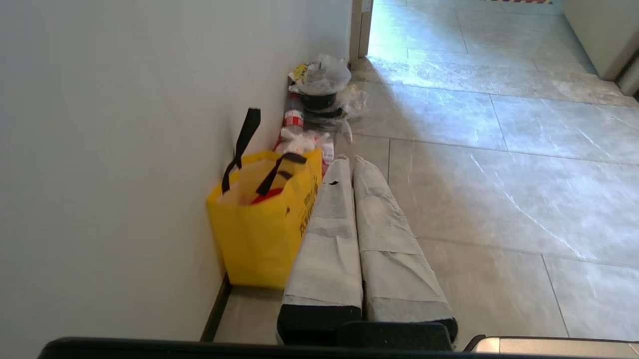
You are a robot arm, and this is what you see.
| the spot at pixel 615,76 or the spot at pixel 231,157 in front | The spot at pixel 231,157. |
| the spot at pixel 500,269 camera range | 32 inches. |
| depth to the spot at pixel 587,196 | 39 inches. |
